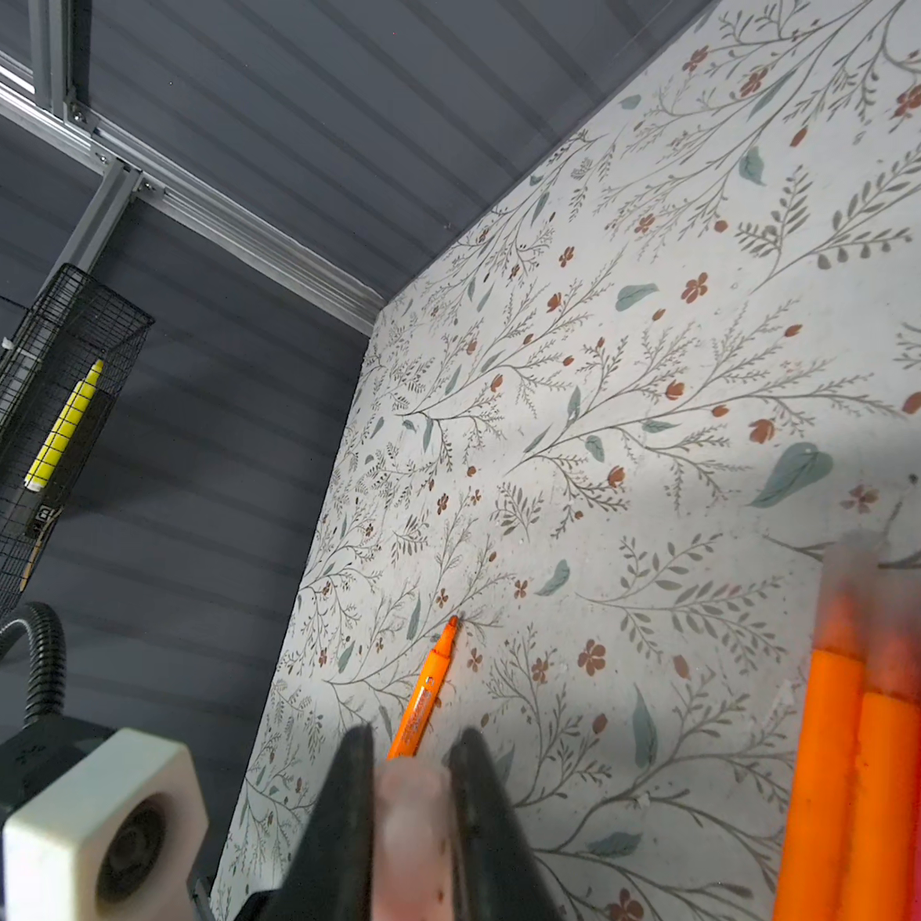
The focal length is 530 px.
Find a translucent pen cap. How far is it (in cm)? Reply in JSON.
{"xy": [900, 644], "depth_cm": 16.4}
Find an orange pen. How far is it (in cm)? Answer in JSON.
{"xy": [806, 905], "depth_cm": 15.9}
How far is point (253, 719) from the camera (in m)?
0.645
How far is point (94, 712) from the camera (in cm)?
56.4
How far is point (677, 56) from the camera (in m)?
0.392
